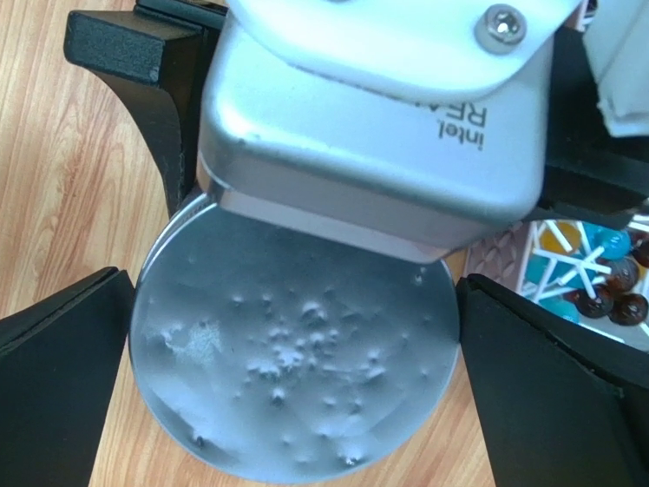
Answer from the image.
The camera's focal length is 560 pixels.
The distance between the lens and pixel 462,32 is 6.4 cm.
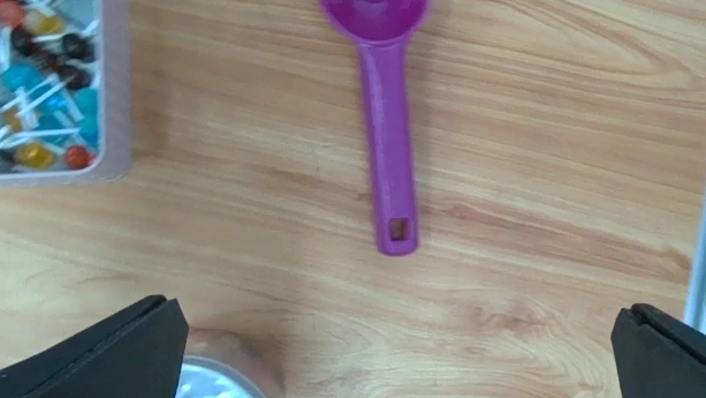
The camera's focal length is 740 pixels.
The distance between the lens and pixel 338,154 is 41.8 cm.
